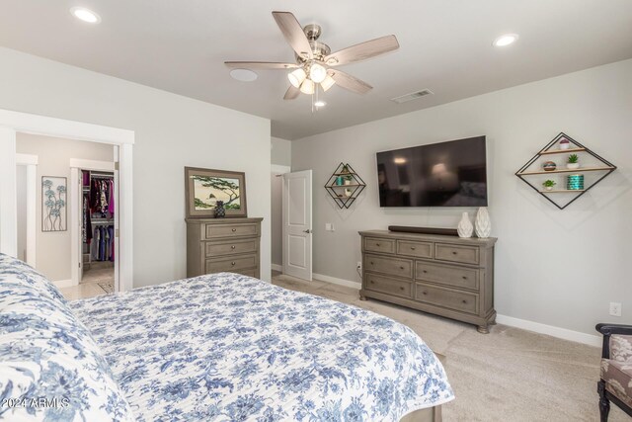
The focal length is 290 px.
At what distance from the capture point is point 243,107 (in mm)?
3838

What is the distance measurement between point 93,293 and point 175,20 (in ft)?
12.9

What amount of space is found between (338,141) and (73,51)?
344 cm

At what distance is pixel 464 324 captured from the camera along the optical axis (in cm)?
326

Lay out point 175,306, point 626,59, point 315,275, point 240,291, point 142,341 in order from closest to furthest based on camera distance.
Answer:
point 142,341 → point 175,306 → point 240,291 → point 626,59 → point 315,275

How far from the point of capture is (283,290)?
80.0 inches

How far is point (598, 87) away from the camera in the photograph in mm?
2764

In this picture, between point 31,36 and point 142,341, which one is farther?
point 31,36

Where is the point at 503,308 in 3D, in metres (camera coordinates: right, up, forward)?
(2.12, -1.11, 3.34)

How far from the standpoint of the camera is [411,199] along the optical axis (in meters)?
3.96

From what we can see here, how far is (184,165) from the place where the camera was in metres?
3.54

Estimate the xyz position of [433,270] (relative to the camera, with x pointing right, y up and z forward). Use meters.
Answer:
(1.36, -0.69, 3.42)

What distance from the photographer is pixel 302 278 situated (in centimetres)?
527

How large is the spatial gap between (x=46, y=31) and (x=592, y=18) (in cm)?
395

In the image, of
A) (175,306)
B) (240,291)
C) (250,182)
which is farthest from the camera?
(250,182)

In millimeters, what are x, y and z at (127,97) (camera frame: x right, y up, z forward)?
(-1978, 1194, 3098)

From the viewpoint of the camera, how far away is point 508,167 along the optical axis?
3283mm

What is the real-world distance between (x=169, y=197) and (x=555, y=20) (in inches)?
151

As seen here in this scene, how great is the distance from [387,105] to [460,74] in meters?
1.00

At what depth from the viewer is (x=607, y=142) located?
2.72m

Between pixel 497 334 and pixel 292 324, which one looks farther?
pixel 497 334

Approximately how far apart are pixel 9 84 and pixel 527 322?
5.42 m

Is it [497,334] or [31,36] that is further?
[497,334]
